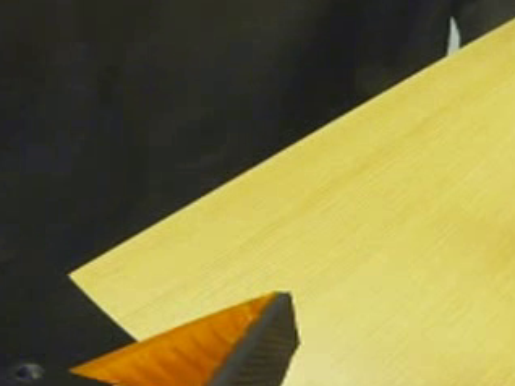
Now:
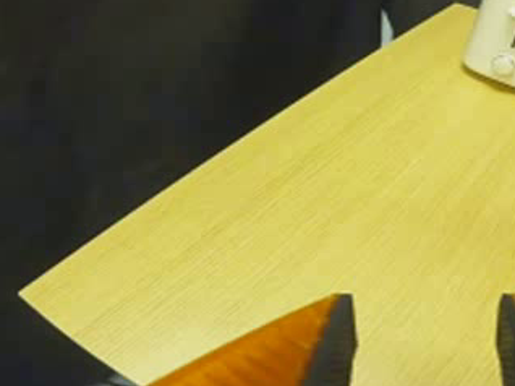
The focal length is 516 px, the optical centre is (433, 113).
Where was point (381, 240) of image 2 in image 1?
[439, 243]
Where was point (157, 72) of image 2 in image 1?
[228, 66]
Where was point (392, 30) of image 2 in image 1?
[460, 37]
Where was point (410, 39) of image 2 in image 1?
[478, 47]
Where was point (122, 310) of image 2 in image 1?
[174, 297]
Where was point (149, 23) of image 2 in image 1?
[222, 18]
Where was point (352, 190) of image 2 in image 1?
[414, 193]
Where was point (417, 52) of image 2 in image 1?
[485, 60]
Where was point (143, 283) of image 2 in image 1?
[198, 270]
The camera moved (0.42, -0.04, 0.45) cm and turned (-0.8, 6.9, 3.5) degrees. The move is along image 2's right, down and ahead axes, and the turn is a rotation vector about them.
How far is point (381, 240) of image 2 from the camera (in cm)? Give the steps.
Match in image 1: (439, 243)
Lens distortion: too large to triangulate
Depth ≈ 38.2 cm
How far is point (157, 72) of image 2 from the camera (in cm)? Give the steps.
Match in image 1: (228, 66)
Lens distortion: too large to triangulate
Depth ≈ 50.2 cm
